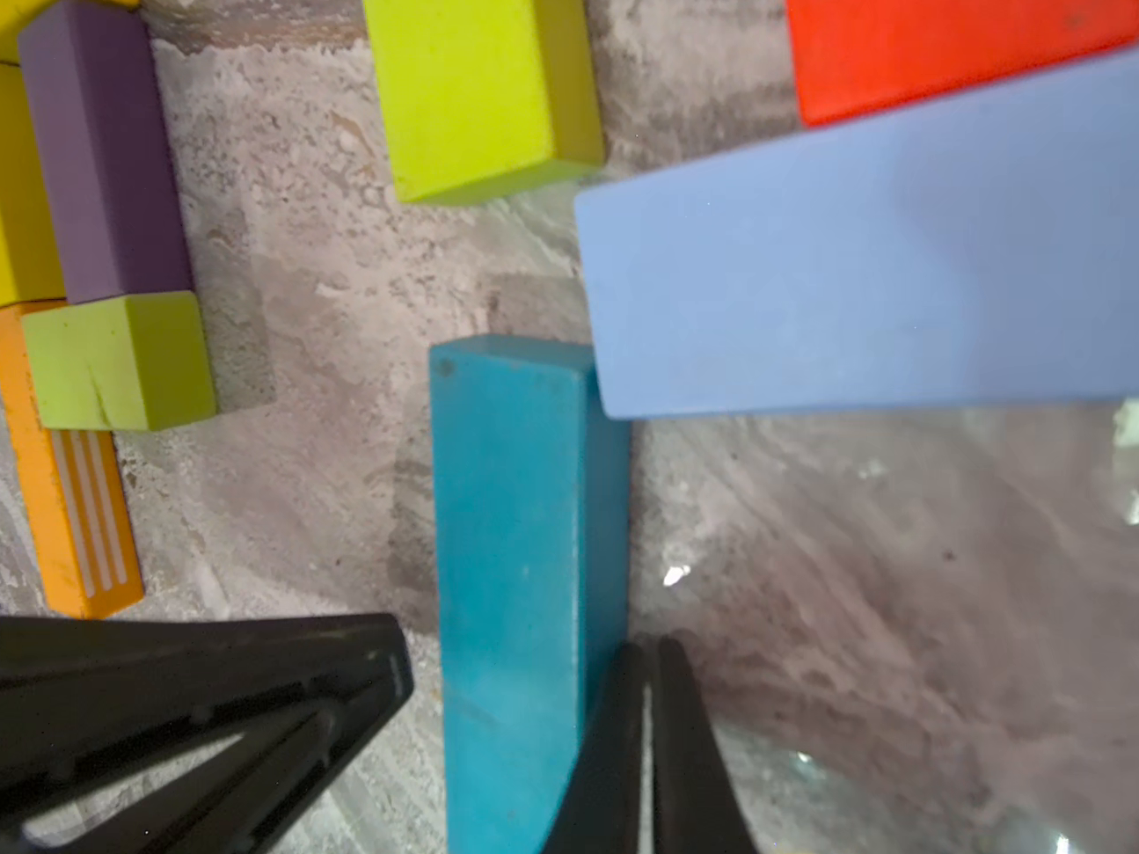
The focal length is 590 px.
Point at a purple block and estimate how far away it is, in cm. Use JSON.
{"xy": [87, 62], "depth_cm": 13.0}
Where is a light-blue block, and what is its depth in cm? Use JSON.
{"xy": [943, 252], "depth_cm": 5.8}
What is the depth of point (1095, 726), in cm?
7.1
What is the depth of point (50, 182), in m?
0.141
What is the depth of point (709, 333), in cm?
7.0
